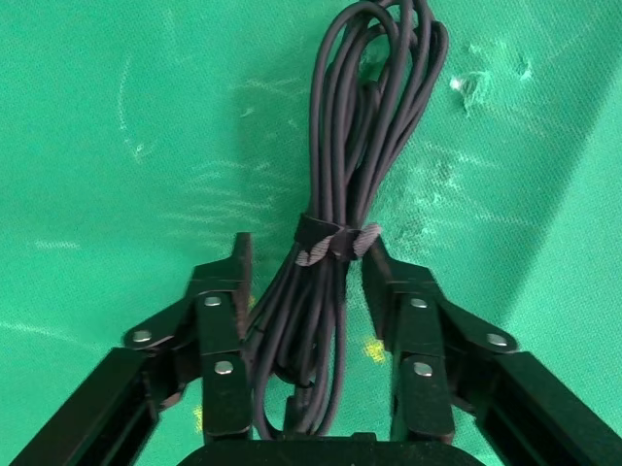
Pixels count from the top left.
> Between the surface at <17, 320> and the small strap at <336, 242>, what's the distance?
153 millimetres
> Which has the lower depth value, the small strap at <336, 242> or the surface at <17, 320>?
The small strap at <336, 242>
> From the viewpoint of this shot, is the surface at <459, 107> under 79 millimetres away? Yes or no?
No
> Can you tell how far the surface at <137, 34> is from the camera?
166 millimetres
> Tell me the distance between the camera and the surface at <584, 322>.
191 millimetres
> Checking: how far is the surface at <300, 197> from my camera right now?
179 millimetres
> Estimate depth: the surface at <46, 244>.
180 millimetres
